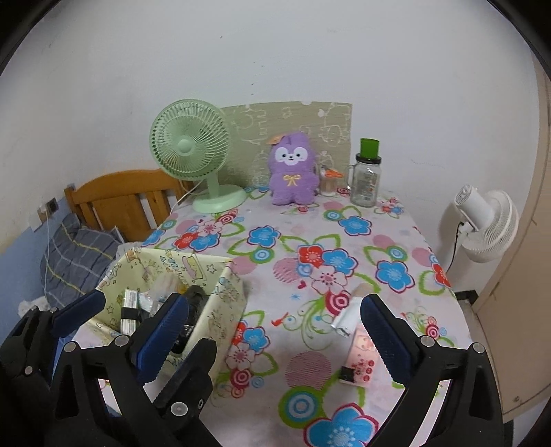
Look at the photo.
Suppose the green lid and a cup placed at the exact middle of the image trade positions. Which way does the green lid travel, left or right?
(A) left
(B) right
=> (A)
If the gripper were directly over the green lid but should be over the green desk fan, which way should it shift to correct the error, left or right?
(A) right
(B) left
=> (B)
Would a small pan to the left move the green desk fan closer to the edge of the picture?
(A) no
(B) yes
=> (A)
